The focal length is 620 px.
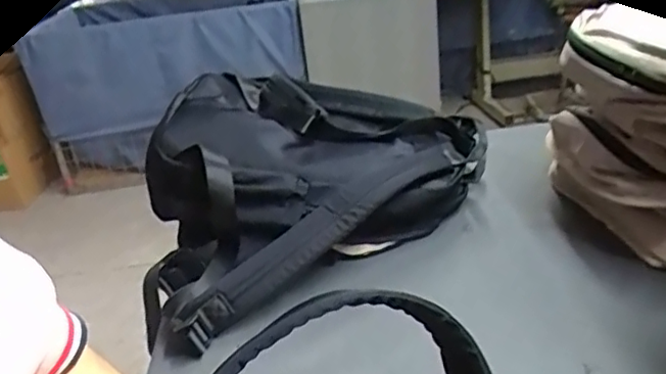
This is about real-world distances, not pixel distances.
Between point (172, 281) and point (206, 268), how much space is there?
0.145 ft

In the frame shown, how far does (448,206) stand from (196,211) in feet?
1.007

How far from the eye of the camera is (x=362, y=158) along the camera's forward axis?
0.803 m

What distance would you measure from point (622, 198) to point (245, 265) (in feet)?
1.307

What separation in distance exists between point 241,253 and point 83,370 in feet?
1.494

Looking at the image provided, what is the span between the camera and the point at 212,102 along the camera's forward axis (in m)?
0.917

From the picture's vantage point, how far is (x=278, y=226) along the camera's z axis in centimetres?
71.4

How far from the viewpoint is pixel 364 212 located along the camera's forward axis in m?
0.706

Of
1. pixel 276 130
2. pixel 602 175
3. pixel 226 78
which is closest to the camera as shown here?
pixel 602 175

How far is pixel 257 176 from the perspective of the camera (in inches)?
28.75

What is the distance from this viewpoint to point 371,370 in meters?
0.481

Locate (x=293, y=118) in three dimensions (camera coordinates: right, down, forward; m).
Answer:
(-0.059, -0.104, 0.939)

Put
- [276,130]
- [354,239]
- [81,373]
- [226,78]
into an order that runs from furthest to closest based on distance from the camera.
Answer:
[226,78]
[276,130]
[354,239]
[81,373]

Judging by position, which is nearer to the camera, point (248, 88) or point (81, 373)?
point (81, 373)

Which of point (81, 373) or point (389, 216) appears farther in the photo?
point (389, 216)

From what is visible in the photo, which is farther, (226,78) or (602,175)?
(226,78)

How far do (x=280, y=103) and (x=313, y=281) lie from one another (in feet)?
1.130

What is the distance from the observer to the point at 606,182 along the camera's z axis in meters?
0.664

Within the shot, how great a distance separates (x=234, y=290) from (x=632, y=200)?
0.415 meters

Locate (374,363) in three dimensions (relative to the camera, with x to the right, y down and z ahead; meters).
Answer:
(0.032, 0.135, 0.479)

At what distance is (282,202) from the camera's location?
0.718m

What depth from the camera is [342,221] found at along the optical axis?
70.7cm

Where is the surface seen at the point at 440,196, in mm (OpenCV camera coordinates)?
(131, 12, 756)
